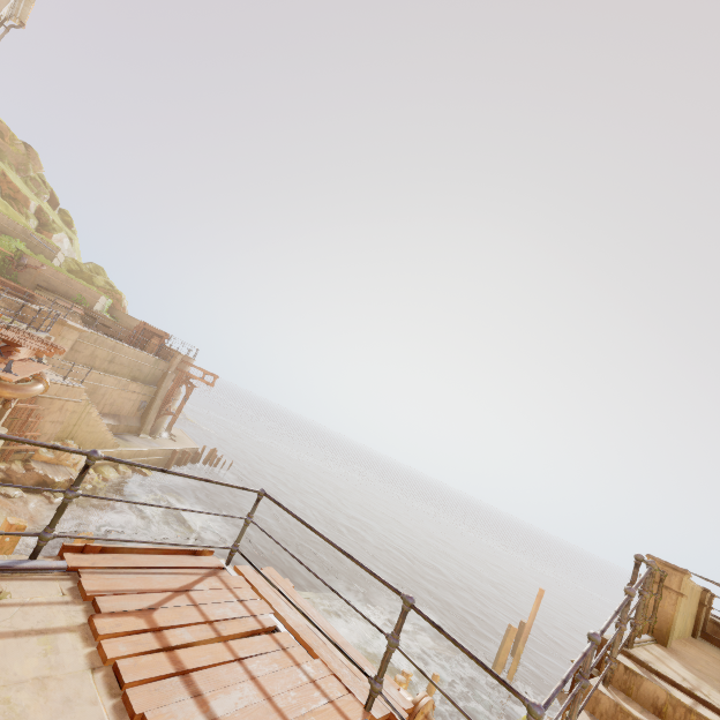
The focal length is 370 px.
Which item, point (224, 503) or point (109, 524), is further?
point (224, 503)

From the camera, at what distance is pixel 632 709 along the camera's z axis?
11.5 ft

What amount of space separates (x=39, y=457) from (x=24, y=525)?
10079 millimetres

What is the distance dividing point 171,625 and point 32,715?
3.68ft

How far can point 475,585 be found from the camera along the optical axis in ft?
140

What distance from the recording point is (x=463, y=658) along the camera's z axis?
73.6ft

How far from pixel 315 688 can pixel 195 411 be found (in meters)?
84.6

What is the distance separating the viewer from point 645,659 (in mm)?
4280

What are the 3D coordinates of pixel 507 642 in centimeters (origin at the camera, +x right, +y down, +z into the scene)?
(807, 1550, 2043)

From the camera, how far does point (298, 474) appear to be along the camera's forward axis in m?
60.8

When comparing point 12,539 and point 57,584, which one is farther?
point 12,539

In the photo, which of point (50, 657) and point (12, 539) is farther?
point (12, 539)

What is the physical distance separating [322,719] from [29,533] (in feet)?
9.11

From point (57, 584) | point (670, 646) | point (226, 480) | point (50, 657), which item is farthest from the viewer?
point (226, 480)

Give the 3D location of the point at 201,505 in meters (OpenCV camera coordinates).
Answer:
(-11.79, 10.85, 27.46)

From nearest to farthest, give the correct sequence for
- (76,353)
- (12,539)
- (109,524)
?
(12,539), (109,524), (76,353)

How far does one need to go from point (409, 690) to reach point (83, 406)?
65.8ft

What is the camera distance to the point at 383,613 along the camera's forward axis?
72.3ft

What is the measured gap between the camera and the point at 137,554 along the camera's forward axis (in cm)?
392

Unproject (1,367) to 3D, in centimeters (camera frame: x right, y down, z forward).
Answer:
(-896, 19, 920)

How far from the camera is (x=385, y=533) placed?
157ft

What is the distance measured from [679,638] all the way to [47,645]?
10476 millimetres

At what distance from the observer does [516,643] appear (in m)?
24.1
